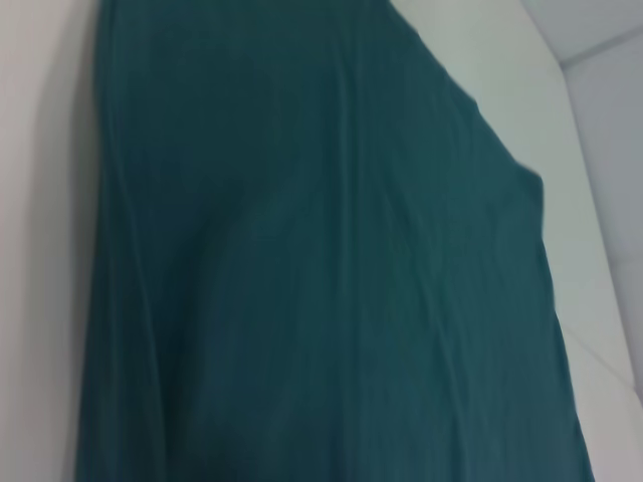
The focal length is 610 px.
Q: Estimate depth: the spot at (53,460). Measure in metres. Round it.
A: 0.18 metres
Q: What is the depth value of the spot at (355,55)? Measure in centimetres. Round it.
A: 43 centimetres
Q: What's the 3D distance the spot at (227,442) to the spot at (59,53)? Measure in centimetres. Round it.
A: 16 centimetres
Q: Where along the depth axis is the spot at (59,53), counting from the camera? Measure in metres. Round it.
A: 0.23 metres
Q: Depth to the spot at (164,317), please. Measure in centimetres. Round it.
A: 22 centimetres
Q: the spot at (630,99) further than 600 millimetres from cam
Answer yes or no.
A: yes
